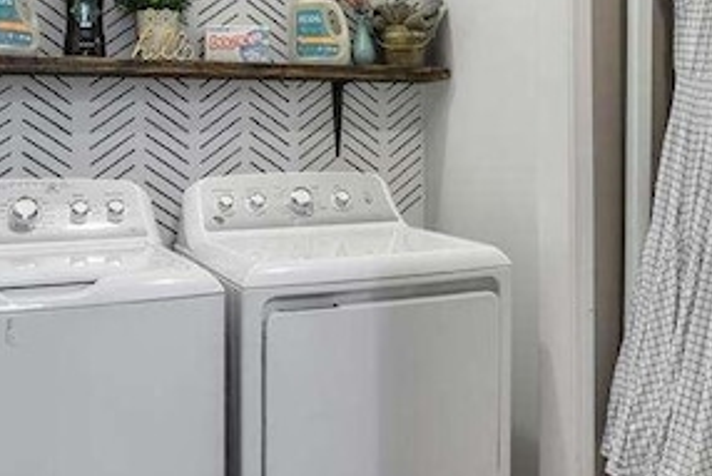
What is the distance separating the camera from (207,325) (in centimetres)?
184

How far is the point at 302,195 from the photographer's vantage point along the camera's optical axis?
2.47m

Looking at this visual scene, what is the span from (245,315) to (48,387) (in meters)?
0.40

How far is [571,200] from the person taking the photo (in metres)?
1.94

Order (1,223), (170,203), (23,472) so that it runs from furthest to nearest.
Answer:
1. (170,203)
2. (1,223)
3. (23,472)

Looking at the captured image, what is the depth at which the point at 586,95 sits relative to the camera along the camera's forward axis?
6.26 feet

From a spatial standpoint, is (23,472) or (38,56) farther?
(38,56)

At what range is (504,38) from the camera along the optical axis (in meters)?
2.40

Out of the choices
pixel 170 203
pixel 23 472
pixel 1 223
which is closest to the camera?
pixel 23 472

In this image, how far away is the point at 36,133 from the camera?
2457 mm

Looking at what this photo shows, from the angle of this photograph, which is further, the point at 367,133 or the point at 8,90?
the point at 367,133

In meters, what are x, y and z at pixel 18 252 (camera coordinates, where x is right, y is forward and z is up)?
(-0.81, 2.14, -0.03)

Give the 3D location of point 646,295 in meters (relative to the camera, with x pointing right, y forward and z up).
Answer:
(0.63, 1.84, -0.12)

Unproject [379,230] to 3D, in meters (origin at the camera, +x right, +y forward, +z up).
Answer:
(0.07, 2.45, 0.03)

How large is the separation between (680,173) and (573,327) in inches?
17.6

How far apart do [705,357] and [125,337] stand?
1.15m

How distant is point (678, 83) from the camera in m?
1.80

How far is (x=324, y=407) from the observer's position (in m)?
1.93

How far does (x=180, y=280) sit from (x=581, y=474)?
1.02 metres

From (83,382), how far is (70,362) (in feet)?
0.15

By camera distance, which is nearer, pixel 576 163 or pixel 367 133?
pixel 576 163

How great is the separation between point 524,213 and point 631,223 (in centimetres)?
50

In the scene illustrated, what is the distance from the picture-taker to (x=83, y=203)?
7.51ft
